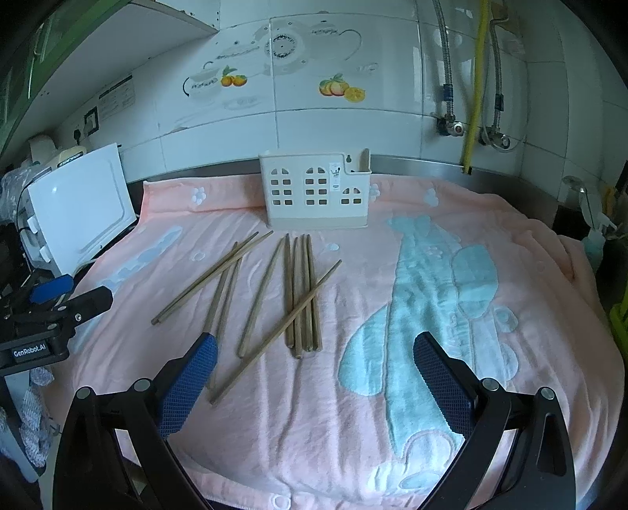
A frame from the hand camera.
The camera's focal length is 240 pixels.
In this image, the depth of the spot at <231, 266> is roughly 35.7 cm.
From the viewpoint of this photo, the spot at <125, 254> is 41.4 cm away.
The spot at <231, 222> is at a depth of 48.9 cm.
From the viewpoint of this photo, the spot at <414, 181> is 48.8 cm away.
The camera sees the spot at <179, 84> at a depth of 40.3 cm.
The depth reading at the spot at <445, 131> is 42.4 cm.
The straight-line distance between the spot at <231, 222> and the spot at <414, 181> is 41.4 cm.
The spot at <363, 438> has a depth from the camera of 15.4 cm.
